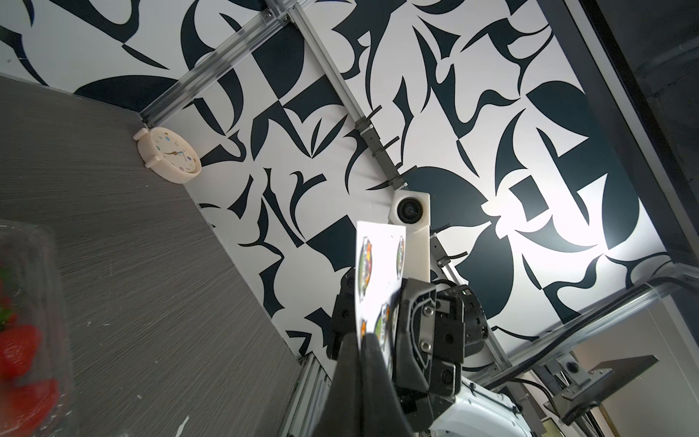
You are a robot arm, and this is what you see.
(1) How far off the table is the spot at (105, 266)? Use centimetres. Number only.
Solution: 0.0
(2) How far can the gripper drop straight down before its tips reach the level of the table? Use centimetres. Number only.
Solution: 35.2
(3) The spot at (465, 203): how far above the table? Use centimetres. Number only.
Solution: 56.3
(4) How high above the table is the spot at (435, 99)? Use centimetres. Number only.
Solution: 62.2
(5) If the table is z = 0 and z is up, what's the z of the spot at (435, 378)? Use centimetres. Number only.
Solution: 36.0
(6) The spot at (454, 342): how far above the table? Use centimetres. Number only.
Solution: 38.2
